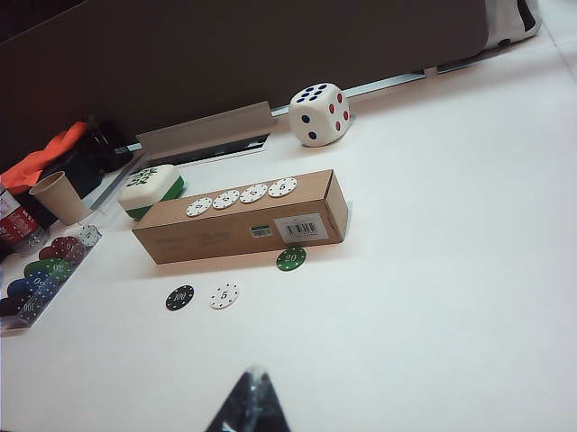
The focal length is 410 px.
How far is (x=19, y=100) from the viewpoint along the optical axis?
1045 mm

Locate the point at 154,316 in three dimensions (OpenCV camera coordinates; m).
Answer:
(-0.175, 0.128, 0.518)

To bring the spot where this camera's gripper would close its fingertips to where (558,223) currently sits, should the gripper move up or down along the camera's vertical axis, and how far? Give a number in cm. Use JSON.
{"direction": "up", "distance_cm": 2.8}

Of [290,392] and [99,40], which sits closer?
[290,392]

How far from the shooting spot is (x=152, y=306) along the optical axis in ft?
1.760

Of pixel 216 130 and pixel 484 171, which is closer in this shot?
pixel 484 171

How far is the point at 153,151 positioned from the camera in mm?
1012

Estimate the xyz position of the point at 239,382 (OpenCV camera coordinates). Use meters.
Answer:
(-0.052, 0.160, 0.391)

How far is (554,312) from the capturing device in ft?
1.090

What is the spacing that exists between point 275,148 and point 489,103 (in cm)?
36.9

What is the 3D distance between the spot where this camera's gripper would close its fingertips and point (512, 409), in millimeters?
271

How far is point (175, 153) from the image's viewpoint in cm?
96.8

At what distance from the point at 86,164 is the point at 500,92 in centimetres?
87.2

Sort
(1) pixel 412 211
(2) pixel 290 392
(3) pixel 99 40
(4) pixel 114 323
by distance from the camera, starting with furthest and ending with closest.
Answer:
(3) pixel 99 40 → (4) pixel 114 323 → (1) pixel 412 211 → (2) pixel 290 392

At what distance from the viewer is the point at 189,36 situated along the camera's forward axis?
2.712 ft

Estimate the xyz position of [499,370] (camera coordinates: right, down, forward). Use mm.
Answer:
(156, 118, 313)

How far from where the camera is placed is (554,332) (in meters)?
0.320

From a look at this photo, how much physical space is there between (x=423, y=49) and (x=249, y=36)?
32.7 centimetres

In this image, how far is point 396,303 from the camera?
39.6cm

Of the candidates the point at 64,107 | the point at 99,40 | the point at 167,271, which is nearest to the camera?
the point at 167,271

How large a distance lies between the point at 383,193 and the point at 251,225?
17.9cm

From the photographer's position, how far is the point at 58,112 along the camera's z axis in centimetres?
104.4

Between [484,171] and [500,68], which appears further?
[500,68]

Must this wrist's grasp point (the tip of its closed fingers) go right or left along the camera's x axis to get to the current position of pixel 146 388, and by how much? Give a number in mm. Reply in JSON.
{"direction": "left", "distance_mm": 145}

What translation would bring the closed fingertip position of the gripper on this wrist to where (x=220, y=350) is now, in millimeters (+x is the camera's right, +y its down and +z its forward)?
(-68, 106, 336)

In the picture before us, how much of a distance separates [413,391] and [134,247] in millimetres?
510

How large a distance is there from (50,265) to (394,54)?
0.693 meters
